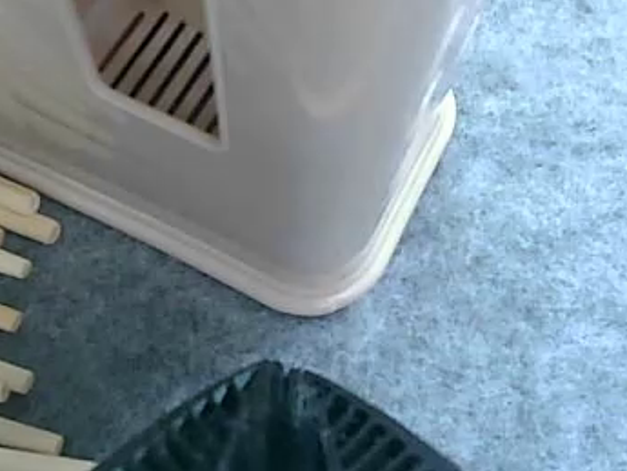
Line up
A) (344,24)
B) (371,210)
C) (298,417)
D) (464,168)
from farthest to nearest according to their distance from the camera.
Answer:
(464,168) > (371,210) > (298,417) > (344,24)

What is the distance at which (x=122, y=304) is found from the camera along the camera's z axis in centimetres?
17.2

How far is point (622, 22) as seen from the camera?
0.209 metres

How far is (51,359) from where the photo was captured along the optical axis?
166mm

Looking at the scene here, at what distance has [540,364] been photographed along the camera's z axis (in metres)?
0.171

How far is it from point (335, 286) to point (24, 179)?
0.070 m

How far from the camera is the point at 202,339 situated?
170 millimetres

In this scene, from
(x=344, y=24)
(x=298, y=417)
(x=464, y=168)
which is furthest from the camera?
(x=464, y=168)

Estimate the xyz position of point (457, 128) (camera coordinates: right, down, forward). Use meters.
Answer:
(0.034, -0.026, 0.193)

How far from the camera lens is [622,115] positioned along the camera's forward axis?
0.648ft

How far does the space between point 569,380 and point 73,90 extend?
113 mm

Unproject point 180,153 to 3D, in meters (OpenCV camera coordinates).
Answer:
(-0.022, -0.014, 0.136)

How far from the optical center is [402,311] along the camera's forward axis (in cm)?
17.4

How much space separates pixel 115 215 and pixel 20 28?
0.059m

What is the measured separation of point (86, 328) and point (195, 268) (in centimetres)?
2.5

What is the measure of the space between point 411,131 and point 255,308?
6.2 cm

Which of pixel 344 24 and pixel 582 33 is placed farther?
pixel 582 33

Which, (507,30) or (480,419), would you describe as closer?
(480,419)

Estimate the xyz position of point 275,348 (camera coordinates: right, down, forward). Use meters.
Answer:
(-0.008, 0.023, 0.170)

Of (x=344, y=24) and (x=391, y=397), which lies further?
(x=391, y=397)

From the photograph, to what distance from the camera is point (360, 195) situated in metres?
0.132

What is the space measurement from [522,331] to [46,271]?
10.1 cm

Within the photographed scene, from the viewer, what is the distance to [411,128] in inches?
4.94
